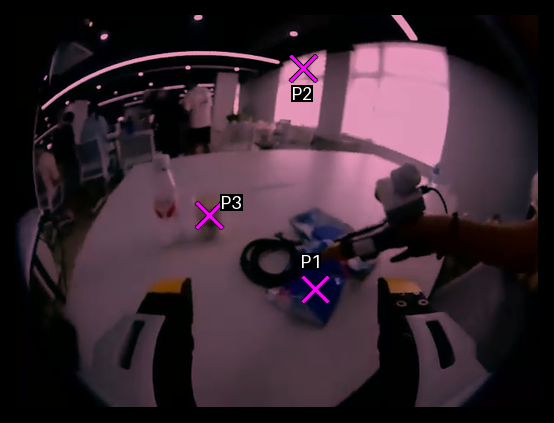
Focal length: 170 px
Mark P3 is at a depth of 29.8cm.
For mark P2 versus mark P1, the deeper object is mark P2.
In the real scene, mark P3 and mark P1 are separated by 22.1cm, point to point.
